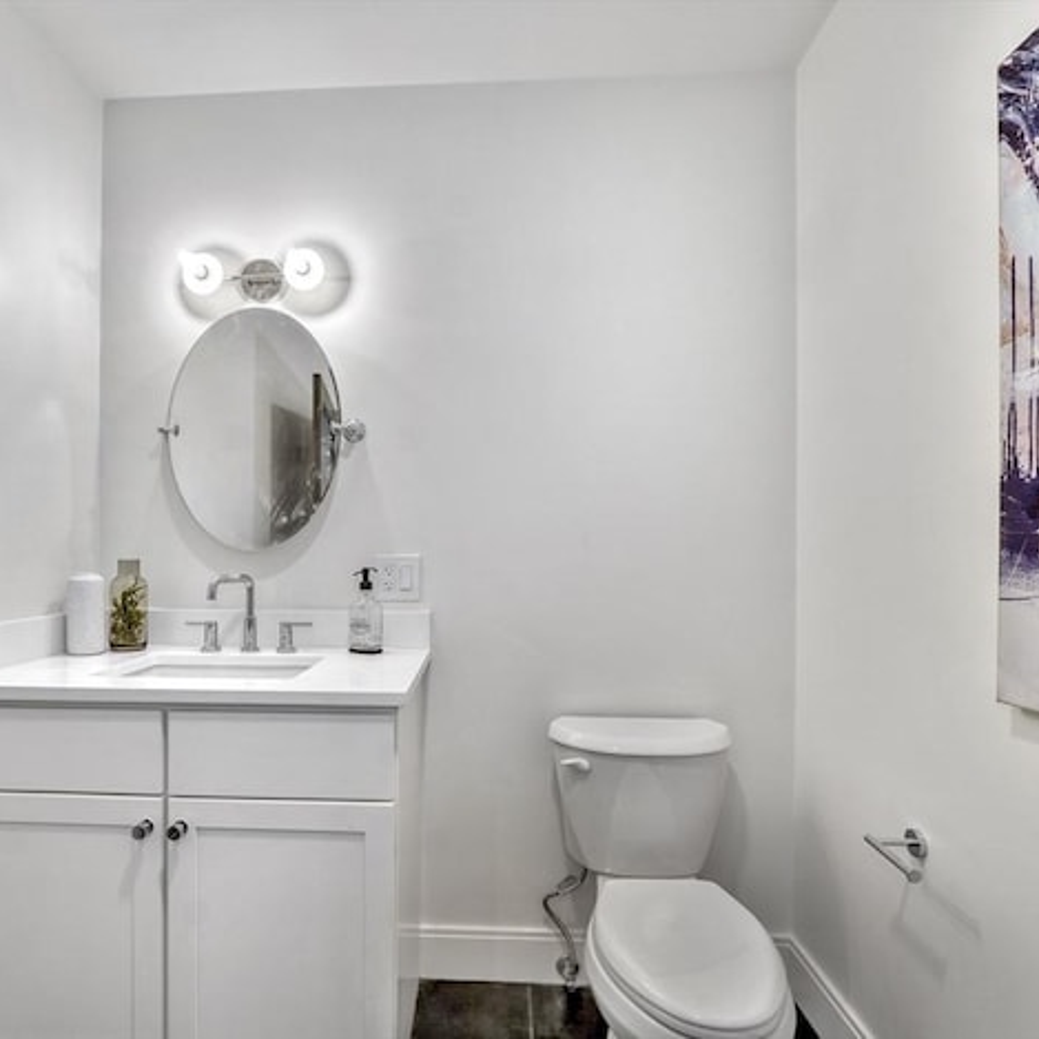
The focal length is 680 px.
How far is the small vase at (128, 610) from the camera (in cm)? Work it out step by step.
Endpoints: (128, 558), (128, 651)
True size ≈ 23.7 cm
Size in the image = 651 − 558 = 93 px
Depth = focal length × true size / size in the image = 680 × 23.7 / 93 = 173.3 cm
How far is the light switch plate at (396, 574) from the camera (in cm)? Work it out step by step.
Endpoints: (371, 577), (422, 577)
True size ≈ 13.3 cm
Size in the image = 422 − 371 = 51 px
Depth = focal length × true size / size in the image = 680 × 13.3 / 51 = 177.3 cm
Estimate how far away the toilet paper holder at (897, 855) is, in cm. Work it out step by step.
Endpoints: (866, 834), (920, 882)
True size ≈ 13.0 cm
Size in the image = √((920 − 866)² + (882 − 834)²) = 72 px
Depth = focal length × true size / size in the image = 680 × 13.0 / 72 = 122.8 cm
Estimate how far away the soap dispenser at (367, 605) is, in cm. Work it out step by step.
Endpoints: (365, 566), (365, 654)
True size ≈ 22.0 cm
Size in the image = 654 − 566 = 88 px
Depth = focal length × true size / size in the image = 680 × 22.0 / 88 = 170.0 cm
